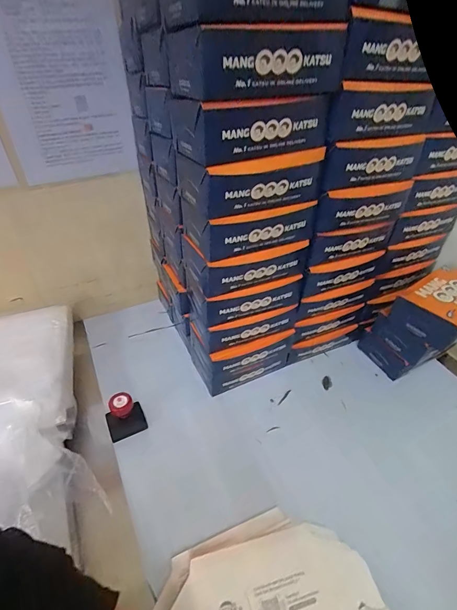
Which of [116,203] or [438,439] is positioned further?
[116,203]

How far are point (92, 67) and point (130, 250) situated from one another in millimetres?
363

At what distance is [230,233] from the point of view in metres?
0.468

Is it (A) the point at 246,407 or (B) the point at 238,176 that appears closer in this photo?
(B) the point at 238,176

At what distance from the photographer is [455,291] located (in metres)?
0.638

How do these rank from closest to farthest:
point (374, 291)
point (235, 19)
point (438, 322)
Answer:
point (235, 19) → point (438, 322) → point (374, 291)

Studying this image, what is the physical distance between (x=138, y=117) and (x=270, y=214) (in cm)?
33.1

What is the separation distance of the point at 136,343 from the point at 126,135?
0.446 metres

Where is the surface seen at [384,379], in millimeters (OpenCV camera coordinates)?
(326, 156, 726)

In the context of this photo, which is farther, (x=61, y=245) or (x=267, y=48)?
(x=61, y=245)

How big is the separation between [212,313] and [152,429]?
0.852 ft

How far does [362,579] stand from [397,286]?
1.712ft

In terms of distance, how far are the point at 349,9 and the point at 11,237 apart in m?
0.676

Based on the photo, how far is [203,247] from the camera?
1.589ft

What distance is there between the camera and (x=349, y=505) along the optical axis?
639 millimetres

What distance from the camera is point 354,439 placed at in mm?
679

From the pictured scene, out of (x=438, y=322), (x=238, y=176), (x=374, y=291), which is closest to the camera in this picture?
(x=238, y=176)

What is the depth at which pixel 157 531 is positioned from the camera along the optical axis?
0.572 meters

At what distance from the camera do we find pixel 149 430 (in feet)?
2.093

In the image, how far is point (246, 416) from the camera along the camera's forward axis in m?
0.659

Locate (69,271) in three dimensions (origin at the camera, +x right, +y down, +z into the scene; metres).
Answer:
(-0.366, -0.078, 0.798)

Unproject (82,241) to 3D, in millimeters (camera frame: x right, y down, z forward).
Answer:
(-328, -142, 777)

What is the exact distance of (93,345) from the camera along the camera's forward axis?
0.795 meters
